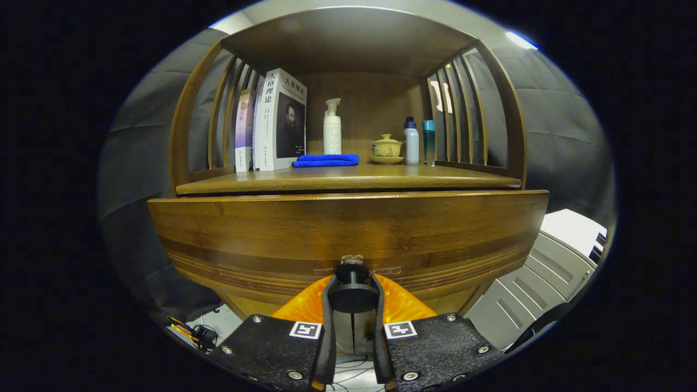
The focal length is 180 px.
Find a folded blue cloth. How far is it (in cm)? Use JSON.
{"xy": [325, 160], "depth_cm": 37.0}
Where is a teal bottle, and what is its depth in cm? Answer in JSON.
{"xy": [428, 141], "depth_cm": 41.9}
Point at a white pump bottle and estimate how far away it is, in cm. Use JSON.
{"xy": [332, 128], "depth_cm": 38.7}
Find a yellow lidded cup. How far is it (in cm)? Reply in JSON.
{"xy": [386, 147], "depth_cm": 38.4}
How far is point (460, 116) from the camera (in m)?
0.328
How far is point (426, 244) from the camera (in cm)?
15.5
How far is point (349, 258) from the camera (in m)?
0.155
